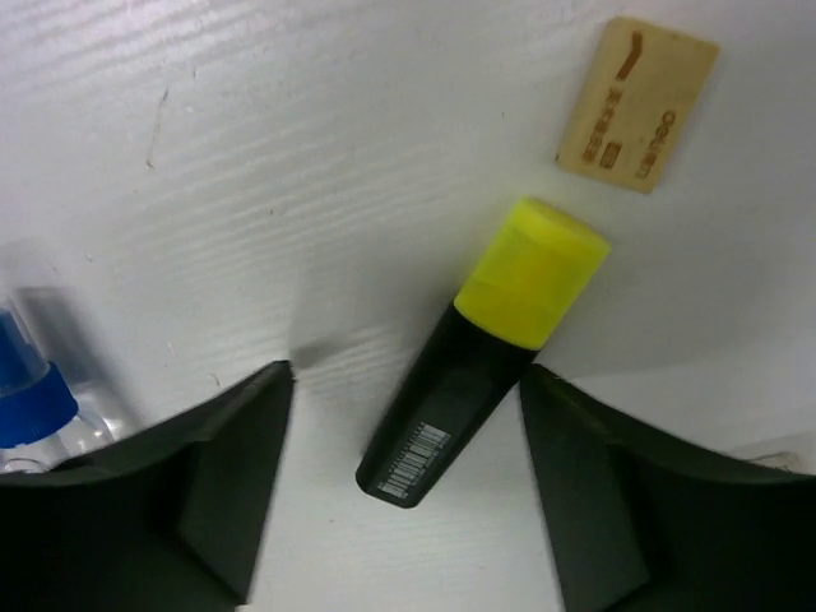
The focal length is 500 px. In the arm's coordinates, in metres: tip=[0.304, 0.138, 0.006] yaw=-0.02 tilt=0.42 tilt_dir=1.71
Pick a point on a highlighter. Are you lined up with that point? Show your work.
Highlighter: at (542, 258)
Where the gripper would land: (403, 374)
Offset right in the picture ~ 0.035 m
Offset up in the picture ~ 0.041 m
Picture right, in the arm's axes = (cos(yaw), sin(yaw)) = (cos(-0.02), sin(-0.02)) = (1.000, -0.020)
Picture up, in the arm's axes = (-sin(yaw), cos(yaw)) = (0.020, 1.000)
Move = offset right * picture right + offset up * picture up = 0.035 * (1.000, -0.020) + 0.041 * (0.020, 1.000) = (0.036, 0.040) m
Target = tip + move = (0.304, 0.138) + (0.036, 0.040) = (0.340, 0.178) m
Distance to move = sqrt(0.036**2 + 0.040**2) = 0.054 m
Lined up (within 0.02 m)? 0.054 >= 0.02, so no
